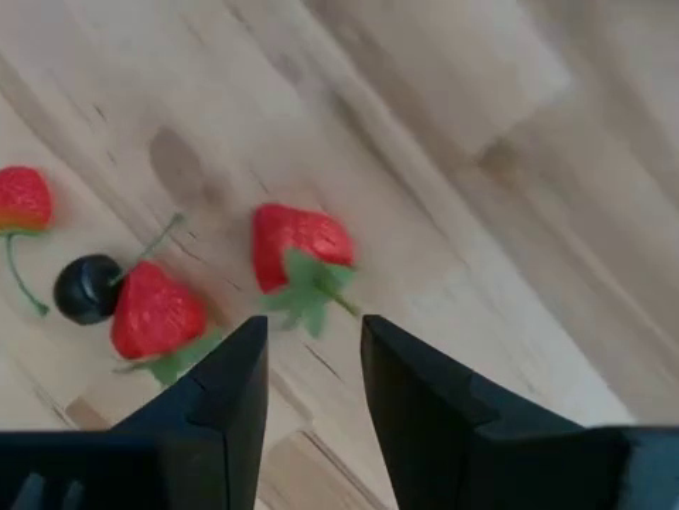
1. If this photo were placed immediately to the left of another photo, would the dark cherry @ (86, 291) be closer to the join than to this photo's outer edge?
no
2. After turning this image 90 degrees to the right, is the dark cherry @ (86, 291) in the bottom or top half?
top
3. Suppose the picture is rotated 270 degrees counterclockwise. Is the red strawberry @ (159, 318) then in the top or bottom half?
top
